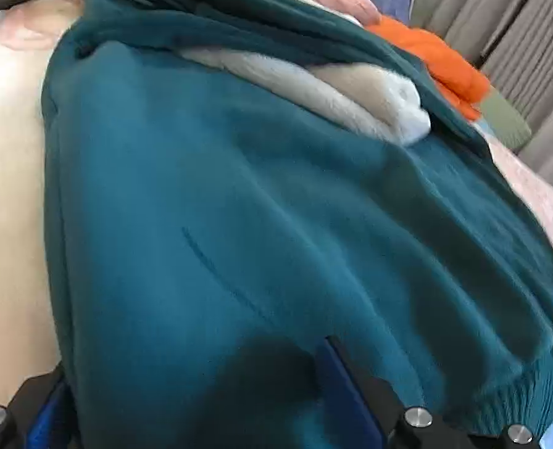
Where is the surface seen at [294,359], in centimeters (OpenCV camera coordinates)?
(0.7, 4.3, 11.6)

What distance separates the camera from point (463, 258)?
196 millimetres

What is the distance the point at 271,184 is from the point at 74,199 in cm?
9.3

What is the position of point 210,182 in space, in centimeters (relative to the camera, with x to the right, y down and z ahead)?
(-2.7, -1.7, 15.3)

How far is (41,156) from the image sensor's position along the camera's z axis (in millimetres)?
145

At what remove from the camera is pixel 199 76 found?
22.4 cm

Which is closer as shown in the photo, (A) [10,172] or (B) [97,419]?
(B) [97,419]

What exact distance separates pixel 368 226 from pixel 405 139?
137mm

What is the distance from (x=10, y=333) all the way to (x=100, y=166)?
66 mm

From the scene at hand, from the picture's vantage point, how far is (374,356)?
0.418ft

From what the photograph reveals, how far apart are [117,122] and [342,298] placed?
115 mm

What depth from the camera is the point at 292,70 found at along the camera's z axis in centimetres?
26.3

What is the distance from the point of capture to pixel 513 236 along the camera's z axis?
0.247 m

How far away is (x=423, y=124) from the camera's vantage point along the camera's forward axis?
0.307 metres

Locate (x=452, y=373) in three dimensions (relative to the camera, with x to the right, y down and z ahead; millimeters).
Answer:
(77, 60, 139)

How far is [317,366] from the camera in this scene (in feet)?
0.372

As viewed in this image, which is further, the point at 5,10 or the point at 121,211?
the point at 5,10

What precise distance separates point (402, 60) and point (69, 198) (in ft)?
1.068

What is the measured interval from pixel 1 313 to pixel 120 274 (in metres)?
0.046

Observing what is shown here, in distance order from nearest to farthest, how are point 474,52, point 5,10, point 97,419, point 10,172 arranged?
point 97,419
point 10,172
point 5,10
point 474,52

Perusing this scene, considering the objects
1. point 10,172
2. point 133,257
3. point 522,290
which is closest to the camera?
point 133,257

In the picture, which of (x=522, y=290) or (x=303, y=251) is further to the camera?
(x=522, y=290)

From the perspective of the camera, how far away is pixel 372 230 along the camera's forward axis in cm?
18.1
